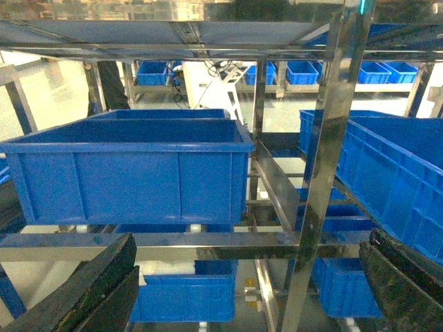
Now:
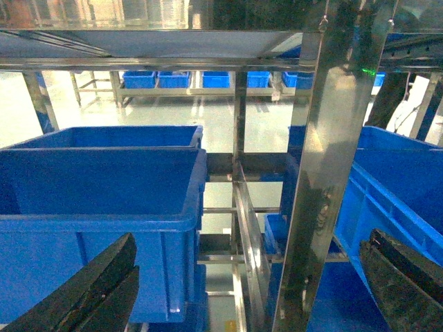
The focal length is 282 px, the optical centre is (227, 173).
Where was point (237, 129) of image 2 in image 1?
[256, 111]
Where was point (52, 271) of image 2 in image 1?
[155, 185]
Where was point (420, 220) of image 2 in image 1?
[397, 147]
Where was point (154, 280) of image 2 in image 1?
[221, 192]
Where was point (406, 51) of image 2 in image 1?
[391, 40]
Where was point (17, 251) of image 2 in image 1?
[135, 170]
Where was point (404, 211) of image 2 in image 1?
[388, 144]
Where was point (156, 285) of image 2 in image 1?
[223, 196]
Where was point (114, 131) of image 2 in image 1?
[153, 113]
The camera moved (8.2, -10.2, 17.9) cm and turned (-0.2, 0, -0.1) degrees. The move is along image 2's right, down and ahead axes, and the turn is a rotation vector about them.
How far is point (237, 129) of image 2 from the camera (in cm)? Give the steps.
Same point in image 1: (256, 111)
Lens distortion: small
Without the rotation = (256, 111) rotated by (0.2, 0, 0.1) degrees = (256, 110)
Disparity in x = 256 − 237 = 19 px
Pixels from centre = 256 − 227 = 29 px
Depth = (focal length × move right − pixels from centre × move ahead) ÷ disparity = (282 × 8.2 − 29 × 17.9) ÷ 19 = (2312.4 − 519.1) ÷ 19 = 1793.3 ÷ 19 = 94.4 cm
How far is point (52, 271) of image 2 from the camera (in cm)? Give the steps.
Same point in image 1: (155, 185)
Lens distortion: small
Without the rotation = (155, 185) rotated by (0.2, 0, 0.1) degrees = (155, 184)
Disparity in x = 155 − 52 = 103 px
Pixels from centre = 155 − 227 = -72 px
Depth = (focal length × move right − pixels from centre × move ahead) ÷ disparity = (282 × 8.2 − (-72) × 17.9) ÷ 103 = (2312.4 − (-1288.8)) ÷ 103 = 3601.2 ÷ 103 = 35.0 cm
